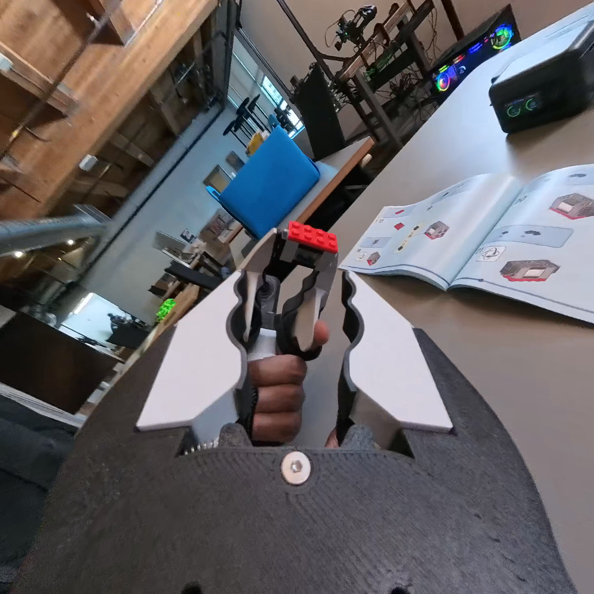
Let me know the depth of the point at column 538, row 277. I'd estimate 17.0 cm.
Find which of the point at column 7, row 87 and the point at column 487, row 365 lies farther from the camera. The point at column 7, row 87 lies farther out.
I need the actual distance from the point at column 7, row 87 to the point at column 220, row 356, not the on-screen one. About 475.3 cm.
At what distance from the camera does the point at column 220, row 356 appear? Maybe 8.0 cm.
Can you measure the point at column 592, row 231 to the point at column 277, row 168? Close to 104.4 cm.
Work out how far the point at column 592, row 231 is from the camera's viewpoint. About 16.5 cm.
